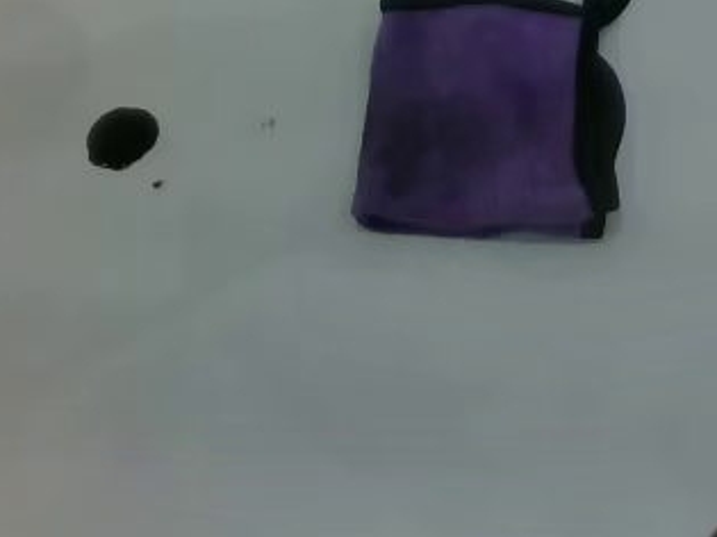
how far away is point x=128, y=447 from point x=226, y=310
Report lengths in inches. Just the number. 2.6
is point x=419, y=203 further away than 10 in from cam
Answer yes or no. yes
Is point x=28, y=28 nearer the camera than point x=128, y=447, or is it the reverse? point x=128, y=447
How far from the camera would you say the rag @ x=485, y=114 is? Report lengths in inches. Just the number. 22.9
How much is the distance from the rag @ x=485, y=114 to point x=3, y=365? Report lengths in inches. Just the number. 8.7
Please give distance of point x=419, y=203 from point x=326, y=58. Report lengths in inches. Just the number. 3.8
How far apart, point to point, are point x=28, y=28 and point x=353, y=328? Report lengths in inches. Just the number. 9.1
